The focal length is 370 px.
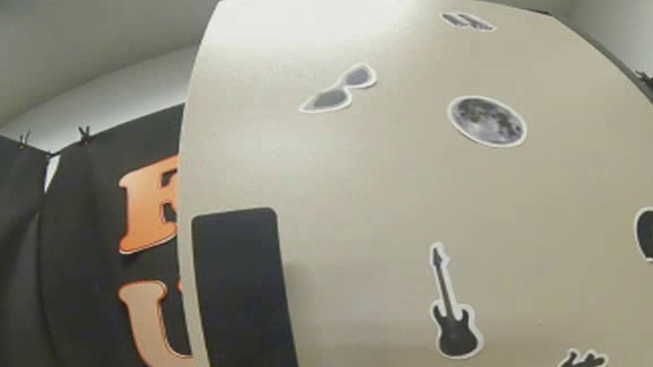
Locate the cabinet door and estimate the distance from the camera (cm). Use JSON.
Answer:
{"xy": [403, 313], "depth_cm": 14.2}

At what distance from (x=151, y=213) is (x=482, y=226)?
0.950 meters

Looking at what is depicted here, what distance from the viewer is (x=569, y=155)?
0.177 meters

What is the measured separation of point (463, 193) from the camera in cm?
16.6

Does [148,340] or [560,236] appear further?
[148,340]

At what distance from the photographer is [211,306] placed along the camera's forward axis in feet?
0.362

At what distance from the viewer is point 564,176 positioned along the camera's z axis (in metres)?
0.171

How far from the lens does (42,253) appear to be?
84.9 centimetres

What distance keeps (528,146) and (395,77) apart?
0.086 metres

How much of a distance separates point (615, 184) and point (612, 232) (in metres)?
0.037

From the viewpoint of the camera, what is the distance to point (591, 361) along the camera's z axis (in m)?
0.125

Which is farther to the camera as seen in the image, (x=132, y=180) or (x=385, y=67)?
(x=132, y=180)

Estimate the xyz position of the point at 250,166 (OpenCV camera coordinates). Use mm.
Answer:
(-37, -10, 174)

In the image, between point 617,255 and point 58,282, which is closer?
point 617,255

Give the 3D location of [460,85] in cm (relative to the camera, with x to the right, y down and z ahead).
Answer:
(7.7, -7.1, 19.8)

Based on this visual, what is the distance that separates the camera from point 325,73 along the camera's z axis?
0.666 feet

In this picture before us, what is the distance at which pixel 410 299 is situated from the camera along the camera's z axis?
0.475ft

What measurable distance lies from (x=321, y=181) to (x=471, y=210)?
0.073 meters
